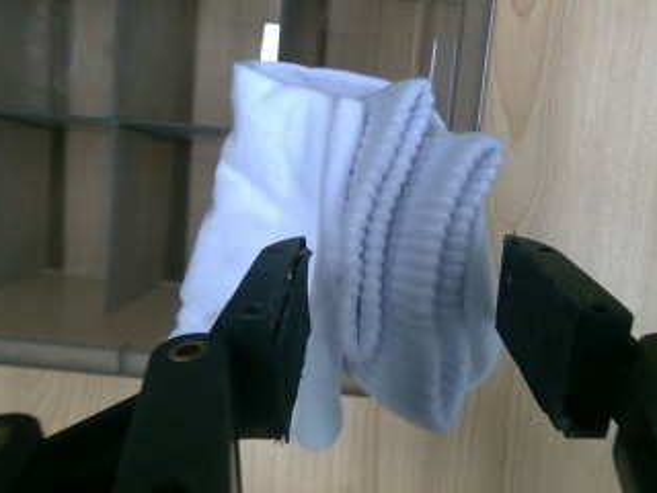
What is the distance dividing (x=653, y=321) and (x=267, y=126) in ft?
0.71

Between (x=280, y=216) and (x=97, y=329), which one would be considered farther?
(x=97, y=329)

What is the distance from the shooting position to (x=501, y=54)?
200mm

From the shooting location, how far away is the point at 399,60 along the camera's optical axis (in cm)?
20.3

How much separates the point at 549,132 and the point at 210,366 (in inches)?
7.79

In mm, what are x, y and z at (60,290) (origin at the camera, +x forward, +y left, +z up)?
(202, 118, -19)

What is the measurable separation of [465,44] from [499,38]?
0.09m

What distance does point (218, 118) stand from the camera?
0.694ft

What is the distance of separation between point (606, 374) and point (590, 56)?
0.19 meters

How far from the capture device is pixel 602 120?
0.658ft

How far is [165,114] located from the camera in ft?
0.67

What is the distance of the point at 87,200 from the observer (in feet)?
0.72

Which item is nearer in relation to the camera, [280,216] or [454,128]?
[280,216]

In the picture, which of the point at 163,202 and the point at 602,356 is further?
the point at 163,202

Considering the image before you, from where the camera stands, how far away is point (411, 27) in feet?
0.66

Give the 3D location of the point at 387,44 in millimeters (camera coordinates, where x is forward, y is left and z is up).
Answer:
(203, -27, 93)

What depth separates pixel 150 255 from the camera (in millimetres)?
207

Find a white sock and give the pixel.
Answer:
(354, 268)
